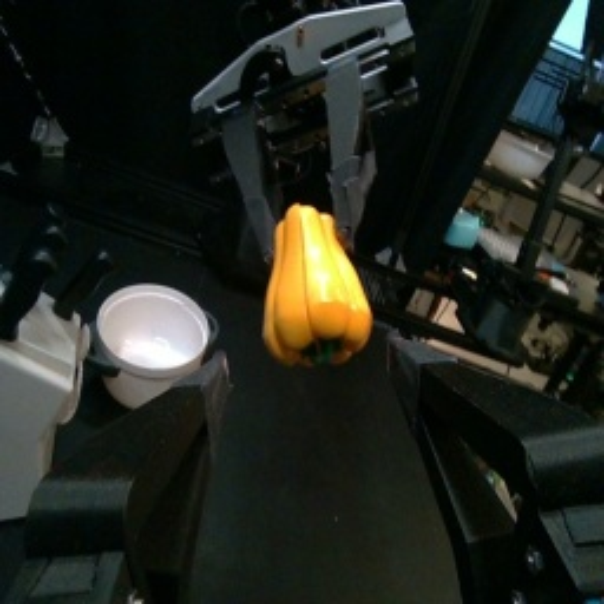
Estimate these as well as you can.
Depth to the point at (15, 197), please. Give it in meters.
roughly 0.601 meters
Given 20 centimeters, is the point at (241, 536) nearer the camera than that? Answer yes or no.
no
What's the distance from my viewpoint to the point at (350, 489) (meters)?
roughly 0.434 meters
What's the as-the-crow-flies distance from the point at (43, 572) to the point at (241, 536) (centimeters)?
roughly 31.6 centimeters
